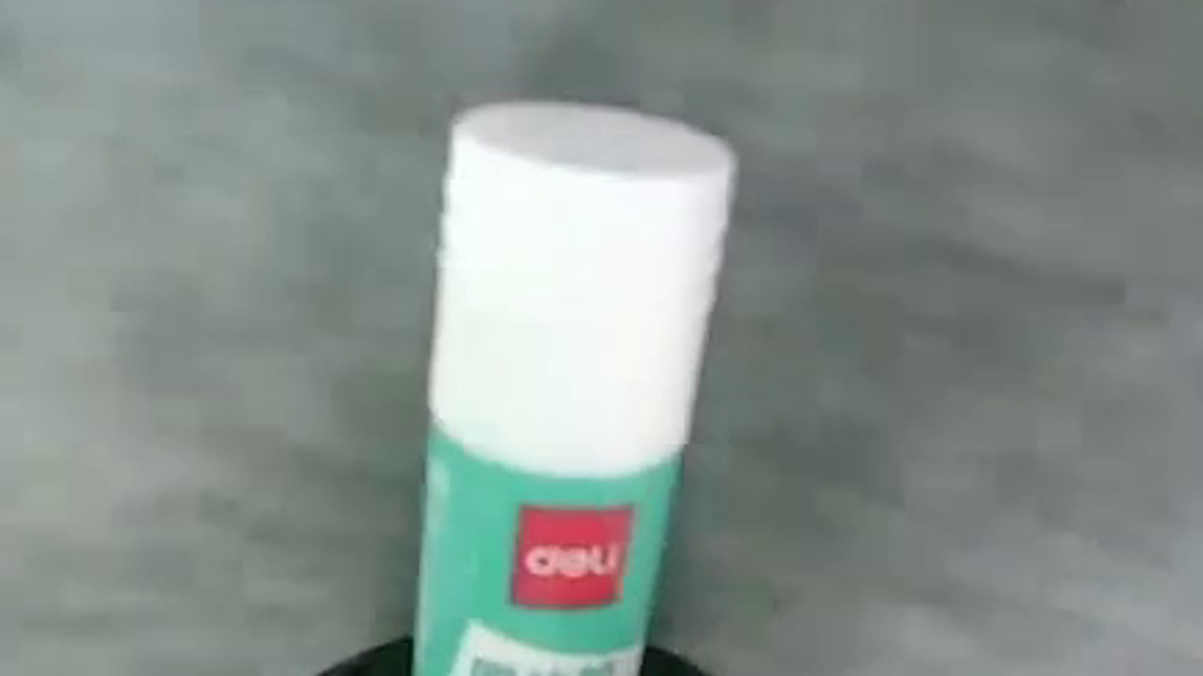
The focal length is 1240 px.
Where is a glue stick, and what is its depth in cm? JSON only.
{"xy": [586, 213], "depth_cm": 8.3}
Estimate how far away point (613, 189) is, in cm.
8.3
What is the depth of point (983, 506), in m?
0.110
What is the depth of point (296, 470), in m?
0.114
